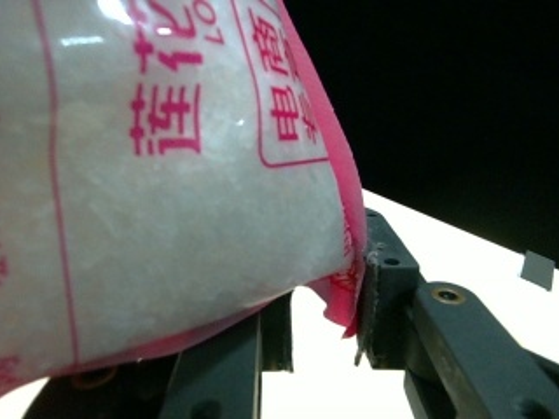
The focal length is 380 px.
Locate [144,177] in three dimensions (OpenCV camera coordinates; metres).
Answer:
(-0.018, -0.004, 0.051)

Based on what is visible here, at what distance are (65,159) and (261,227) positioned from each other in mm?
29

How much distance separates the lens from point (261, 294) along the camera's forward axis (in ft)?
0.214

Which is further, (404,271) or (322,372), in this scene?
(322,372)

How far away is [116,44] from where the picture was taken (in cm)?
4.7

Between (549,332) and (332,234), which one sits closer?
(332,234)

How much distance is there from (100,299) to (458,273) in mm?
251

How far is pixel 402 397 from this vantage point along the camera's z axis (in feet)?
0.542

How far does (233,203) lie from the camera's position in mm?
58

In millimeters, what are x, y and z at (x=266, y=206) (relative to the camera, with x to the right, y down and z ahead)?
(-2, 0, 61)

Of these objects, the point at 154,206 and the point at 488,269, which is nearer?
the point at 154,206

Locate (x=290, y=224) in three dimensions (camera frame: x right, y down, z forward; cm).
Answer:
(0.2, 0.3, 6.5)

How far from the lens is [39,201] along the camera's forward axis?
0.149 ft

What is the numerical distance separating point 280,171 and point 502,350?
0.045m

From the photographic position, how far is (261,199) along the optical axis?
0.198 ft

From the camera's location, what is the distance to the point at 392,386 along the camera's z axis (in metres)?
0.169

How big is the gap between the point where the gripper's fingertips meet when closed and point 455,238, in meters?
0.222

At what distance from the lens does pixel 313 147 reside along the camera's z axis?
0.067 metres

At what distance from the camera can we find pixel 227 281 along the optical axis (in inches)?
2.38

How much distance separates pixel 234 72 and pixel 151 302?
3.6 cm

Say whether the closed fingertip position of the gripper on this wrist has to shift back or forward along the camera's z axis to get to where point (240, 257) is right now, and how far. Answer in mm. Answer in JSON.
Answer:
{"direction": "back", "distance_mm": 52}

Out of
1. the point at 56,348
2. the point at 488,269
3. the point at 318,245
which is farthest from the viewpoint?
the point at 488,269

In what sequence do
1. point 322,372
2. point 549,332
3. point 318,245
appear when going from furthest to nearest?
point 549,332
point 322,372
point 318,245

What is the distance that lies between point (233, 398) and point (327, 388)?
127 mm

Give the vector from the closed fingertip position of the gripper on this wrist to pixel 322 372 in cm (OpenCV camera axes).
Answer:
(0.8, 6.7, 5.8)

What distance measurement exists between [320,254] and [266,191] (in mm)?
18

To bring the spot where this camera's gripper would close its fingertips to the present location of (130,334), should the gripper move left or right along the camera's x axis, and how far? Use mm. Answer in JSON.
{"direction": "left", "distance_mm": 33}
